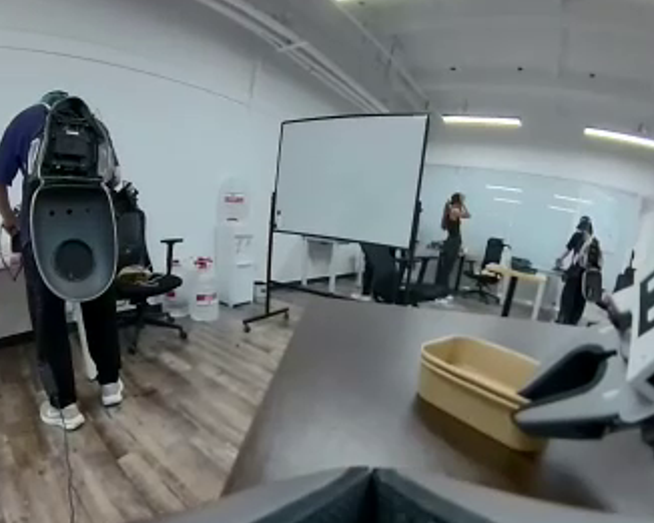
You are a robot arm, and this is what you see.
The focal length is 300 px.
What depth would a depth sensor at the camera report for the surface at [95, 473], in m? Just the number.
0.88
From where the camera is, is the surface at [520, 73] the more distant one compared to the surface at [358, 195]? (Y/N)
Y
Camera-wise, the surface at [552, 133] or the surface at [155, 391], which is closer?
surface at [155, 391]
How far is the surface at [358, 195] located from the surface at [496, 241], in m? Just the number.
3.69
Depth order question: does the surface at [496, 241] come after the surface at [139, 255] going away from the camera? (Y/N)
Y
